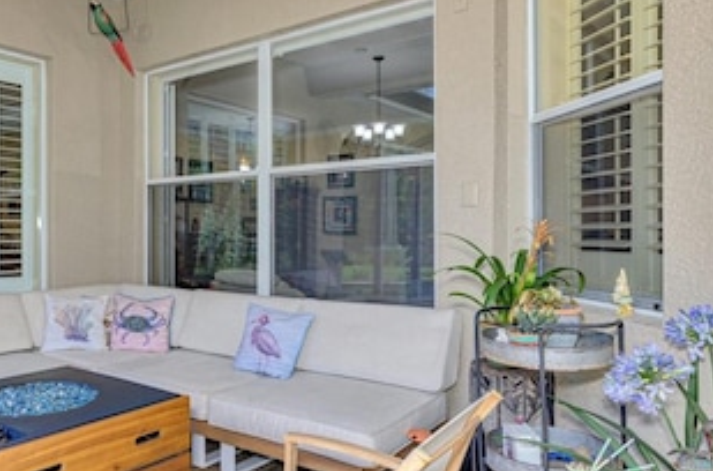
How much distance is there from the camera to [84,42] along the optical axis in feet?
13.2

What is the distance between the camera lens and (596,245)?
2.65 m

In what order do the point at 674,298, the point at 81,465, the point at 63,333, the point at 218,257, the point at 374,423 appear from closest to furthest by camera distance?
1. the point at 81,465
2. the point at 674,298
3. the point at 374,423
4. the point at 63,333
5. the point at 218,257

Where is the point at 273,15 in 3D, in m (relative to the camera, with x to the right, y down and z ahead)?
(-0.53, -1.35, 3.65)

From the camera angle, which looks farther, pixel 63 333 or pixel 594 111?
pixel 63 333

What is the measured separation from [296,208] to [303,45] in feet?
3.33

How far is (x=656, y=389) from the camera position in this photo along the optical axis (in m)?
1.66

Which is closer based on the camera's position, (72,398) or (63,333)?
(72,398)

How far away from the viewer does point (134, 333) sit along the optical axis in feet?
11.3

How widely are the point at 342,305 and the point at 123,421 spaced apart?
1.64 m

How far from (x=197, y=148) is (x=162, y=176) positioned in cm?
37

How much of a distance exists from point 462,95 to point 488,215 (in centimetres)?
60

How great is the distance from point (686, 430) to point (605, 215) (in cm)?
101

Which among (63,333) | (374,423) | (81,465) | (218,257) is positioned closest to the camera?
(81,465)

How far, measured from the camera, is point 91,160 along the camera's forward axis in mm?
4099

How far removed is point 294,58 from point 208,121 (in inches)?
31.3

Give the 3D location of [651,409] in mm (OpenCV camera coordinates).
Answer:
(656, 406, 1631)

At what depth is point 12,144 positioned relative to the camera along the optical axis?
366 cm

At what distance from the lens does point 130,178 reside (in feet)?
14.3

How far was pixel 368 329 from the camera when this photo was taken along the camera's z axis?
3.13 meters

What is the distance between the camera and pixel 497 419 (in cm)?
274

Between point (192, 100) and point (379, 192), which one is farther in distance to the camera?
point (192, 100)

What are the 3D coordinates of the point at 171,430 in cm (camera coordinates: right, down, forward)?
(-62, 65, 194)
